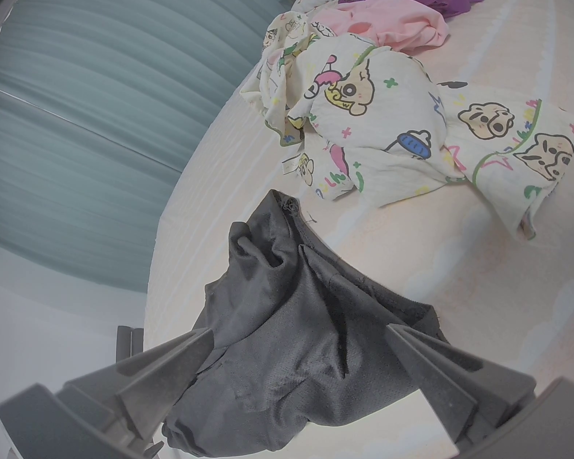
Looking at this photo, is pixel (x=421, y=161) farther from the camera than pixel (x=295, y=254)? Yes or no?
No.
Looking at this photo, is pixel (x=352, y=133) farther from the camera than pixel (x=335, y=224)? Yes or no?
No.
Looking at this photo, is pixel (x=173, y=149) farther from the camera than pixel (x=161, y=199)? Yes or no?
No.
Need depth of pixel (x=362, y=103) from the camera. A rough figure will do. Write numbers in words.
Eleven centimetres.
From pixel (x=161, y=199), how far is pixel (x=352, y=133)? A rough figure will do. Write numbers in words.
One hundred seventy-eight centimetres.
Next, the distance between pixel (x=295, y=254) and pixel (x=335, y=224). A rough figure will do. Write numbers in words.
Four centimetres.
